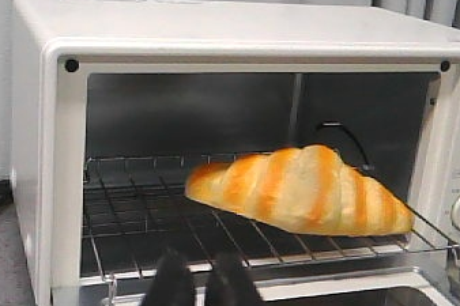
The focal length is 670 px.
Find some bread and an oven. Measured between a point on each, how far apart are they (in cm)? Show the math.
Bread: pixel (300, 191), depth ~ 44.0 cm
Oven: pixel (139, 91), depth ~ 59.2 cm
Gap in the image plane ~ 13.9 cm
Depth gap = 59.2 - 44.0 = 15.2 cm
Distance = sqrt(gap in the image plane**2 + depth gap**2) = sqrt(13.9**2 + 15.2**2) = 20.6 cm
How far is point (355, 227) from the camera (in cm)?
44.4
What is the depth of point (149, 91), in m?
0.597
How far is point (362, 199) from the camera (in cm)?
44.8
